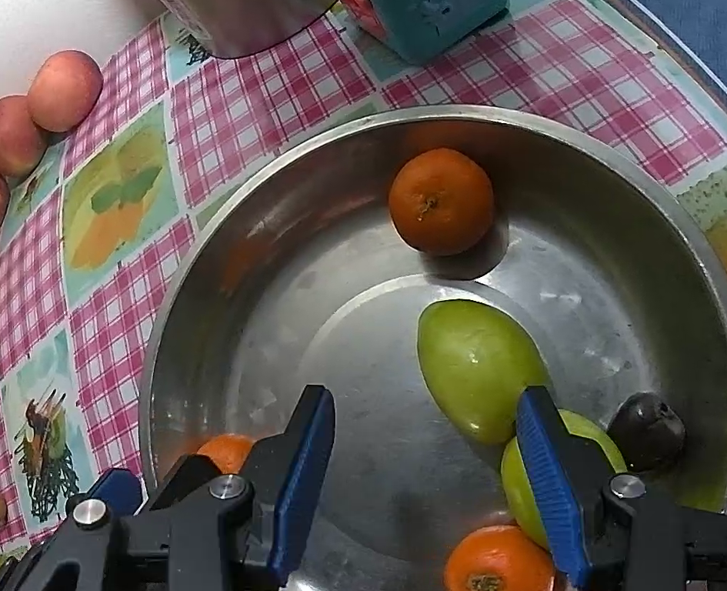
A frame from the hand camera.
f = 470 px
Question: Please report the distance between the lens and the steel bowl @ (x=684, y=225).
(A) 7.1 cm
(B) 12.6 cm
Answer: (B)

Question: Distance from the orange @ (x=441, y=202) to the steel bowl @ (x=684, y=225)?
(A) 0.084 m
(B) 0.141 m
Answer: (A)

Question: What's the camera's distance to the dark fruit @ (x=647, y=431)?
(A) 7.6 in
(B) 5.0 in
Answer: (B)

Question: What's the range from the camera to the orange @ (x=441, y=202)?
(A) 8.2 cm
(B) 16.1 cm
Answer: (B)

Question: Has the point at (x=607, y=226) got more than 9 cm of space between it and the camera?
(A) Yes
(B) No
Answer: (A)

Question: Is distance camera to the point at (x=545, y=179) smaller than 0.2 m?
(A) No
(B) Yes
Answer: (B)

